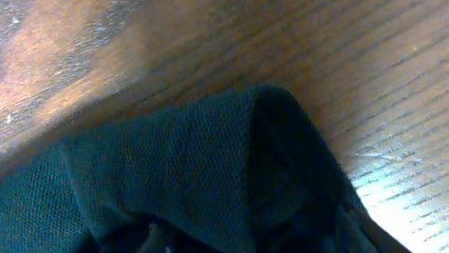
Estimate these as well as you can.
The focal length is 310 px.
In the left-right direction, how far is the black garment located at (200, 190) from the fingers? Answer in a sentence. The TCP must translate sideways to align with the black garment located at (200, 190), by 0.5 inches left.
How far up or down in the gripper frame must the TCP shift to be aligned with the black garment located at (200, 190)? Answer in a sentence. Looking through the wrist camera, the vertical separation between the gripper's forward line and the black garment located at (200, 190) is 0.8 inches up.
